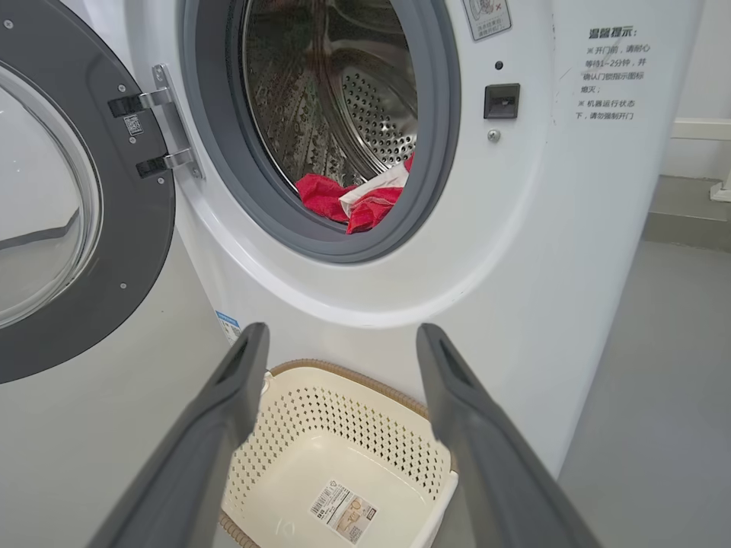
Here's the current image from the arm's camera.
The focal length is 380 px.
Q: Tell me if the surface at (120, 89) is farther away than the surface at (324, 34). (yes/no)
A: no
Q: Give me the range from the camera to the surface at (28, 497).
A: 0.529 meters
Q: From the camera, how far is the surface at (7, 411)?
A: 0.680 meters
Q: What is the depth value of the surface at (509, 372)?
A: 0.357 meters
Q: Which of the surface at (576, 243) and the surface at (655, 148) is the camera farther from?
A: the surface at (576, 243)
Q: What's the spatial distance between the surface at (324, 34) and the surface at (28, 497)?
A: 0.898 meters
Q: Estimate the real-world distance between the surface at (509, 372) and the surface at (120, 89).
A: 0.506 meters
